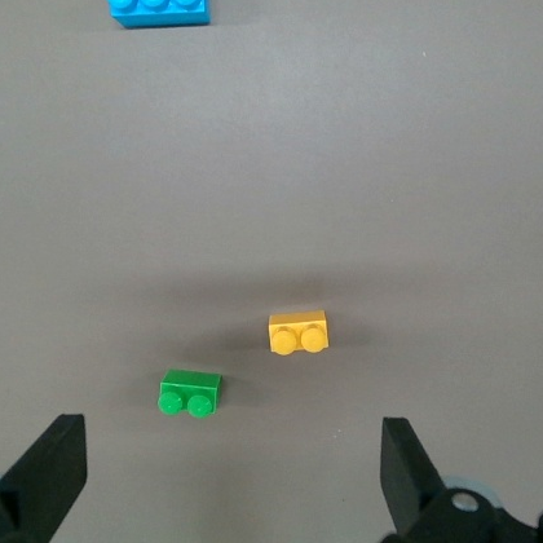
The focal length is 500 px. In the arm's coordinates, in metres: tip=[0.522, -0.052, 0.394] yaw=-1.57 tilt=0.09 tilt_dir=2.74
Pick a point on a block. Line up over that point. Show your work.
Block: at (148, 3)
Going straight down, the gripper lands at: (271, 232)
Error right in the image ≈ -0.114 m
Error up in the image ≈ 0.230 m
Image right, in the arm's axes = (cos(yaw), sin(yaw)) = (cos(-1.57), sin(-1.57)) = (0.001, -1.000)
Image up, in the arm's axes = (-sin(yaw), cos(yaw)) = (1.000, 0.001)
Move = error right × image right + error up × image up = -0.114 × (0.001, -1.000) + 0.230 × (1.000, 0.001) = (0.230, 0.114) m
New position = tip + move = (0.522, -0.052) + (0.230, 0.114) = (0.752, 0.062) m
Distance to move = √(0.230² + 0.114²) = 0.257 m
Already lined up (within 0.02 m)? 0.257 ≥ 0.02, so no
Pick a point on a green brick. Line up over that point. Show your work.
Green brick: at (193, 391)
Going straight down, the gripper lands at: (271, 232)
Error right in the image ≈ -0.084 m
Error up in the image ≈ -0.161 m
Image right, in the arm's axes = (cos(yaw), sin(yaw)) = (cos(-1.57), sin(-1.57)) = (0.001, -1.000)
Image up, in the arm's axes = (-sin(yaw), cos(yaw)) = (1.000, 0.001)
Move = error right × image right + error up × image up = -0.084 × (0.001, -1.000) + (-0.161) × (1.000, 0.001) = (-0.161, 0.084) m
New position = tip + move = (0.522, -0.052) + (-0.161, 0.084) = (0.361, 0.032) m
Distance to move = √((-0.161)² + 0.084²) = 0.182 m
Already lined up (within 0.02 m)? 0.182 ≥ 0.02, so no
